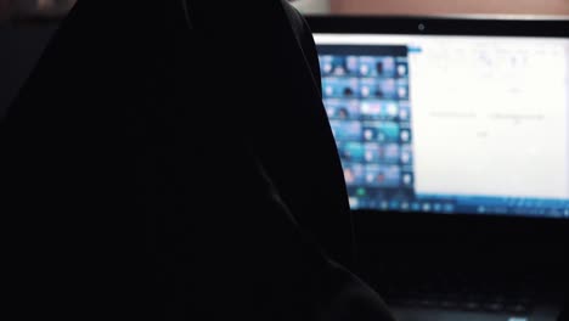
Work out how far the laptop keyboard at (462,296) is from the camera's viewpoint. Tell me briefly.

Close to 1.64 meters.

